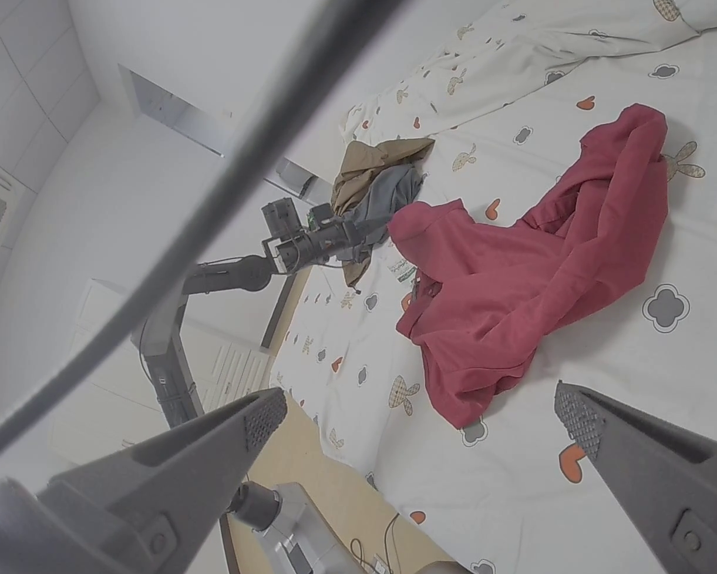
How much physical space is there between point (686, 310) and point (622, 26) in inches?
18.06

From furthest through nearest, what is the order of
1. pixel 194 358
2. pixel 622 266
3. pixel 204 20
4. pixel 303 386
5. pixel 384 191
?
pixel 194 358
pixel 204 20
pixel 303 386
pixel 384 191
pixel 622 266

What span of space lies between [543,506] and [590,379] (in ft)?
0.481

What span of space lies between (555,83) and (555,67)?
0.033 metres

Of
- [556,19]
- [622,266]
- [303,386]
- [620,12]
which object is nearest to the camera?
[622,266]

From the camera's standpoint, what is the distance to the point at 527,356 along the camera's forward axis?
272 mm

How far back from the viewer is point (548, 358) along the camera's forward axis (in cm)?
31.3

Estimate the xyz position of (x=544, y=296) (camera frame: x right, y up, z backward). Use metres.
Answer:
(0.171, -0.013, -0.250)

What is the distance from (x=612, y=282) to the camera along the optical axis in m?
0.219

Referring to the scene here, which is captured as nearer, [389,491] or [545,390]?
[545,390]

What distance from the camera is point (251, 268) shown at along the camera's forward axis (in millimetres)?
498

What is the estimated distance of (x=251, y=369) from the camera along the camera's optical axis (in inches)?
112.46

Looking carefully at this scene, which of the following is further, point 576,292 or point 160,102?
point 160,102

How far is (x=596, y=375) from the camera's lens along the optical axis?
0.829ft

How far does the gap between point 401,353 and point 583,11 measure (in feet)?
2.476

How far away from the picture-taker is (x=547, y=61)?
41.9 cm

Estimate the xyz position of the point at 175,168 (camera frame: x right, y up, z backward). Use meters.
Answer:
(-2.126, 1.247, -3.112)

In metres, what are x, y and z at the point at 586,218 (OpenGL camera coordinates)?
(0.255, 0.071, -0.275)

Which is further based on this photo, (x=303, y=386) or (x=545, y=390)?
(x=303, y=386)

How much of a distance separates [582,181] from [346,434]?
651mm

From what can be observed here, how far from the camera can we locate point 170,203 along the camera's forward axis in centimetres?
306.8

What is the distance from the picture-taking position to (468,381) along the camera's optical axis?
0.339 meters

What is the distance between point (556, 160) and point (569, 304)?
0.292m
